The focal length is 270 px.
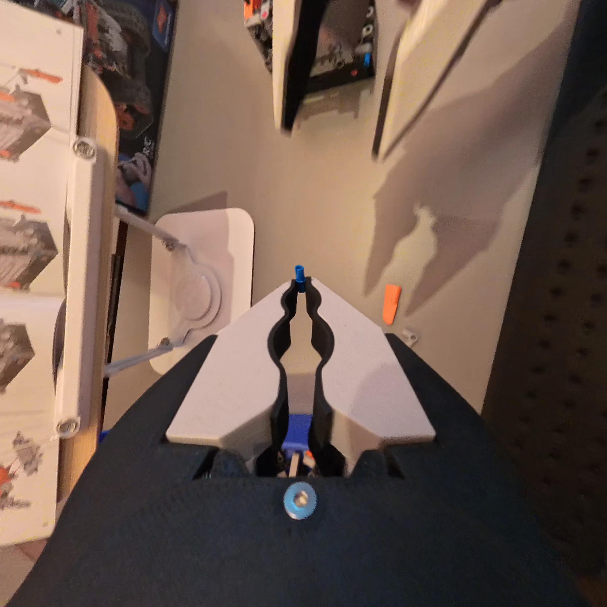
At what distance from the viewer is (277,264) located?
33.1 centimetres

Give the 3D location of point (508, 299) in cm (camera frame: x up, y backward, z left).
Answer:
(0.3, -24.5, -18.4)

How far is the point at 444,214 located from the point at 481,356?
0.457ft

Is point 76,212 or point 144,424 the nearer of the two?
point 144,424

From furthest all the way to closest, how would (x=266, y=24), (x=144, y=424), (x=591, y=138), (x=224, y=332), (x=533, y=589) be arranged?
(x=266, y=24), (x=591, y=138), (x=224, y=332), (x=144, y=424), (x=533, y=589)

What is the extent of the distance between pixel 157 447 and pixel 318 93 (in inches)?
14.63

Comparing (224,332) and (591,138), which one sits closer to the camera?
(224,332)

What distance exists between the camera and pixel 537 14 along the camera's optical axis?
0.797 ft

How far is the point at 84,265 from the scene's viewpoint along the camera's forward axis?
0.188 metres

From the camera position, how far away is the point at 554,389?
0.218m

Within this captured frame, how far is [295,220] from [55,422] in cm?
27.7

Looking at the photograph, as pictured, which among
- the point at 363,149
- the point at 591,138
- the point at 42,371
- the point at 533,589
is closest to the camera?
the point at 533,589

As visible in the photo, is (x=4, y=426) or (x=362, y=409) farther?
(x=4, y=426)

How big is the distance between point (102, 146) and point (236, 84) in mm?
228

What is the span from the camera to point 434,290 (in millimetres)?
269

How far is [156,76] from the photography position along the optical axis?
1.245 feet

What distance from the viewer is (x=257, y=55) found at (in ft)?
1.121

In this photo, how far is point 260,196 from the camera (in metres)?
0.339

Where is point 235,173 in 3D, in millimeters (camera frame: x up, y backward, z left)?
(166, -352, 85)

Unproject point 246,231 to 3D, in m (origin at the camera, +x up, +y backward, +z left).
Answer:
(0.089, -0.342, 0.070)

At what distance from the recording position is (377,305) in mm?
288

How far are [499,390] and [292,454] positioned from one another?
0.216 metres

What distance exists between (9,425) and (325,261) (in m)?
0.288
